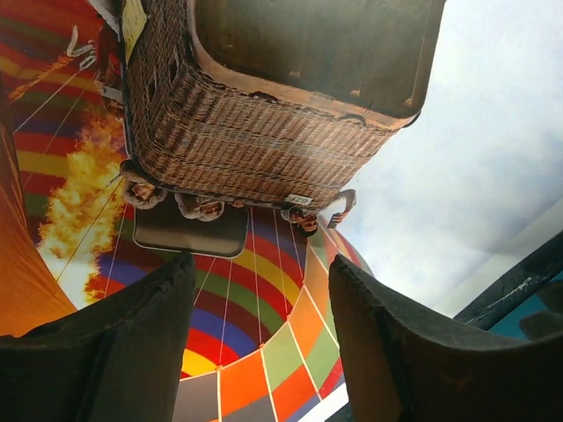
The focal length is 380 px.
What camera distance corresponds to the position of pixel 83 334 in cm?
6.9

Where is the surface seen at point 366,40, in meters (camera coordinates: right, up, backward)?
(0.025, 0.050, -0.112)

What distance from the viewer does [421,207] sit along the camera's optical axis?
6.13 inches

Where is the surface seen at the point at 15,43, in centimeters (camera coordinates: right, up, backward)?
(-6.8, 4.3, -9.4)

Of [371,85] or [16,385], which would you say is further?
[371,85]

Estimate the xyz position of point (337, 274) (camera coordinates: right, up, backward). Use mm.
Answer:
(19, -22, -132)

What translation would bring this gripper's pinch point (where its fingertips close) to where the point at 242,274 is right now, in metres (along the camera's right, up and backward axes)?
(-0.008, -0.007, -0.009)

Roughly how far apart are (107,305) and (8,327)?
9.5 cm

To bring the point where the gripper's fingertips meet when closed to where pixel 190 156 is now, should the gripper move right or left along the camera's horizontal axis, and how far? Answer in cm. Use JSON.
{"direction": "left", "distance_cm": 2.1}

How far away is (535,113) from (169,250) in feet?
0.470

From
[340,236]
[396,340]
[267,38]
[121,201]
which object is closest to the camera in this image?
[396,340]

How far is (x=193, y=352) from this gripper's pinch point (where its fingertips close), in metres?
0.069

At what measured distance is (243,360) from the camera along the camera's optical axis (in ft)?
0.637

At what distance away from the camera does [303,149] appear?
0.129 m

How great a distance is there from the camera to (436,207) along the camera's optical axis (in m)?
0.157

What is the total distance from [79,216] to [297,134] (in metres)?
0.079

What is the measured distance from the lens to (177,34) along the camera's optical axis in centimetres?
10.0

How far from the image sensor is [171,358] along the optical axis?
11.2cm

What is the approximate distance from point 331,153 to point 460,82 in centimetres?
4.7

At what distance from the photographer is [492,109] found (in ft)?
0.442

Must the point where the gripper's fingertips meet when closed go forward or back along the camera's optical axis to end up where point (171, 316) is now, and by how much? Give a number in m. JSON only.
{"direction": "back", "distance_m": 0.038}

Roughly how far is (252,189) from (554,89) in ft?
0.364

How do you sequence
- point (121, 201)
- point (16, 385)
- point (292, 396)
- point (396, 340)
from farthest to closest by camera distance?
point (292, 396) → point (121, 201) → point (396, 340) → point (16, 385)

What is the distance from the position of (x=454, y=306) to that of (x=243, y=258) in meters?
0.121

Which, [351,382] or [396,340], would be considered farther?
[351,382]

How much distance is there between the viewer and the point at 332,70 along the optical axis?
115mm

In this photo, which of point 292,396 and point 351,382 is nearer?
point 351,382
